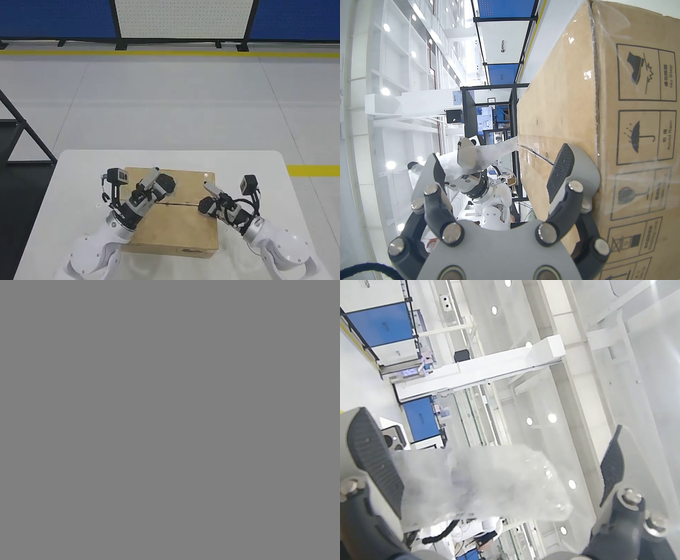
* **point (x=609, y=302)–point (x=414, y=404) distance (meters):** 4.90
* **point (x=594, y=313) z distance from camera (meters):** 4.77
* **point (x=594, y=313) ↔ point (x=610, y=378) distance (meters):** 1.32
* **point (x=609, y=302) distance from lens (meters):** 4.44
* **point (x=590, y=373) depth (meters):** 5.19
